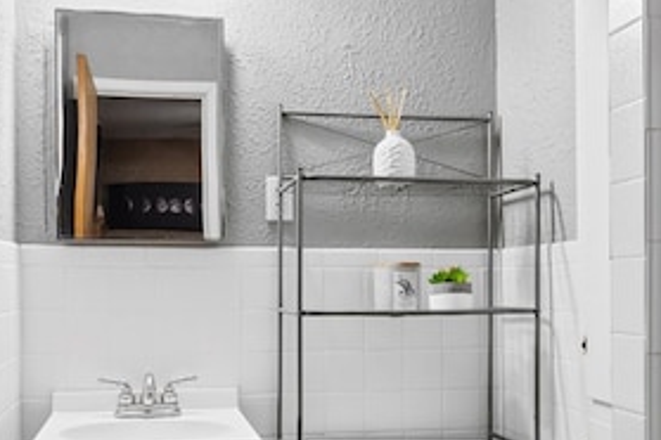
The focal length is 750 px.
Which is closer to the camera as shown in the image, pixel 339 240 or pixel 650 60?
pixel 650 60

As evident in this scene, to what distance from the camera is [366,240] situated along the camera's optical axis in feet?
7.29

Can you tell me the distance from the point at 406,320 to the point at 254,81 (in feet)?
2.70

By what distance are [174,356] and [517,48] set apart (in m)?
1.32

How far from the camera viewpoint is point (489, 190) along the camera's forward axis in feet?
7.47

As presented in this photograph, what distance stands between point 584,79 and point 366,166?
66 cm

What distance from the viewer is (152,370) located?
6.69ft

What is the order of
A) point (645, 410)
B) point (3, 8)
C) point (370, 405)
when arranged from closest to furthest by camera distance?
point (645, 410), point (3, 8), point (370, 405)

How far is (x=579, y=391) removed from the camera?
5.93ft

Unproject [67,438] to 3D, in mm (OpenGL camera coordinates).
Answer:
(-651, -542, -1760)

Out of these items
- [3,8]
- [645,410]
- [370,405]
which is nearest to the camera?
[645,410]

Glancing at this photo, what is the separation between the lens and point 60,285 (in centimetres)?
200

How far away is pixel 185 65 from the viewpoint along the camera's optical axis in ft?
6.93

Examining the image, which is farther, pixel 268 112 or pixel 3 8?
pixel 268 112

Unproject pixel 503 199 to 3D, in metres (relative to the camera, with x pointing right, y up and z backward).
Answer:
(0.50, 0.05, -2.24)

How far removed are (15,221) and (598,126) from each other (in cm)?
149

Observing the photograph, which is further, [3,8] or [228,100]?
[228,100]

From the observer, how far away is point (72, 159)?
2.02 metres

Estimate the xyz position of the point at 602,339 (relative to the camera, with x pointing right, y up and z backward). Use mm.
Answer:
(595, -268, -1689)

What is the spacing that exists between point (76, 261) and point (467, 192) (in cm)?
116

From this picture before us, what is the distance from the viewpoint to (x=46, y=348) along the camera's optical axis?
1977 mm

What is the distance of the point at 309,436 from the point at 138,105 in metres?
1.06

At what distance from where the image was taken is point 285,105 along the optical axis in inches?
87.0
